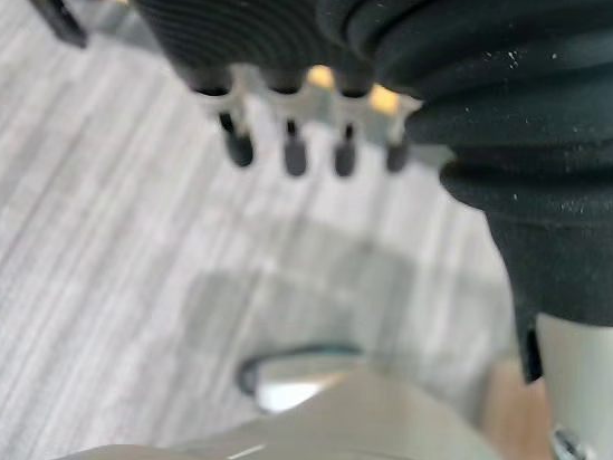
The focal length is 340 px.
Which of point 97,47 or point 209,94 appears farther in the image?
point 97,47

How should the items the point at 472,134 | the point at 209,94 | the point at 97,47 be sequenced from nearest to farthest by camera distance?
the point at 472,134
the point at 209,94
the point at 97,47

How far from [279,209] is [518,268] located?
0.478m

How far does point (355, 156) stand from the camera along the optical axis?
0.571 ft

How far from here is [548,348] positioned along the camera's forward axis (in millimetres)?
79

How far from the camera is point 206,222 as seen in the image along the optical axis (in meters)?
0.525

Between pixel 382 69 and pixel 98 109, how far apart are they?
2.032 feet

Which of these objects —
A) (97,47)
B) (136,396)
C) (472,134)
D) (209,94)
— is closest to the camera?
(472,134)

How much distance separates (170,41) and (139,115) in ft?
1.794

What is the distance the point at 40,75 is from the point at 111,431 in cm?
56.4

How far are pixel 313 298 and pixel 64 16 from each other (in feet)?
1.918

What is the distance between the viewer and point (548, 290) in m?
0.073

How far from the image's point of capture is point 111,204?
51.8cm

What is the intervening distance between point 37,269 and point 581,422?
23.96 inches

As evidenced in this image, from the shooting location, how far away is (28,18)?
1.905 ft

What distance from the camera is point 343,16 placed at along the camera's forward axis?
6.4cm

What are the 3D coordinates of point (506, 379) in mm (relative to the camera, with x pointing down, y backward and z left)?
(229, -514, -307)

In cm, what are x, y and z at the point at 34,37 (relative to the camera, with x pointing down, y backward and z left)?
(-32.4, -57.5, 45.9)

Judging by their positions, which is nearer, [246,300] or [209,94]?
[209,94]

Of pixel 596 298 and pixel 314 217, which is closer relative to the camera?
pixel 596 298

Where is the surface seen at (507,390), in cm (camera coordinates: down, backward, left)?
(24.2, -50.5, -30.3)

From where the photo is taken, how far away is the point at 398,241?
1.816ft

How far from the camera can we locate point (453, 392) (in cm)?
50.7
